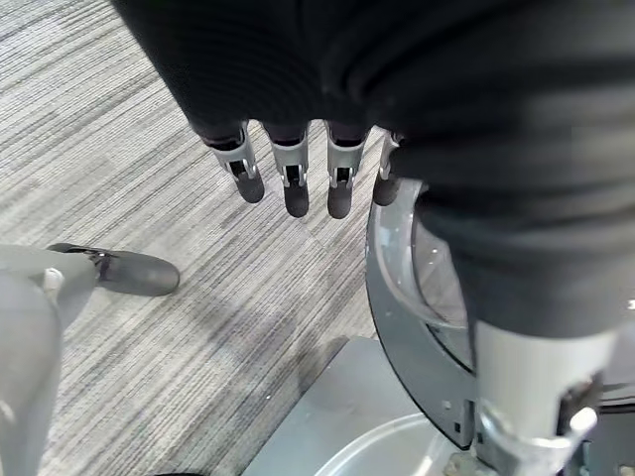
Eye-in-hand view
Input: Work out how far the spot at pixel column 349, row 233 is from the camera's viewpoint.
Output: 24.3 inches
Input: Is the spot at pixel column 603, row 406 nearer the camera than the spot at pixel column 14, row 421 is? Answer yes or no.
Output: no
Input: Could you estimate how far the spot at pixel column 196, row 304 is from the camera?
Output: 19.8 inches
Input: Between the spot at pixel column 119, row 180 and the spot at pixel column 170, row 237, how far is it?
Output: 4.6 inches
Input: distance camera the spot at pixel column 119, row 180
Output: 19.5 inches
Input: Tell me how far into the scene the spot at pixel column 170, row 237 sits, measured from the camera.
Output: 19.9 inches
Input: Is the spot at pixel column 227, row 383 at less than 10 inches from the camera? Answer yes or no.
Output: no
